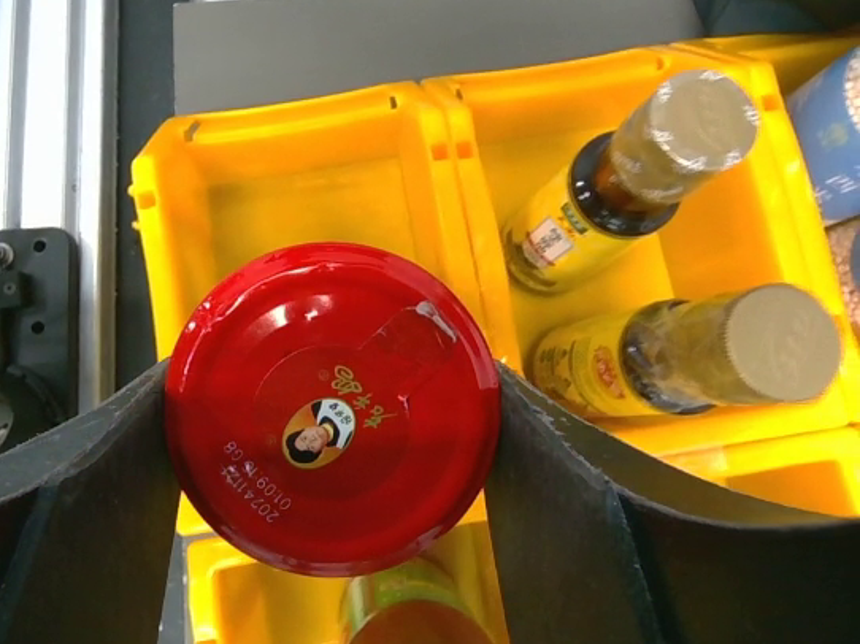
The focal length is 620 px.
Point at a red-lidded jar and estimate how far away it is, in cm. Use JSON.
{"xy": [332, 392], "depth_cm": 11.4}
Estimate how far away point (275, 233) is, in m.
0.307
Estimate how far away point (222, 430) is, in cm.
11.5
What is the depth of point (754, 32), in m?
0.288
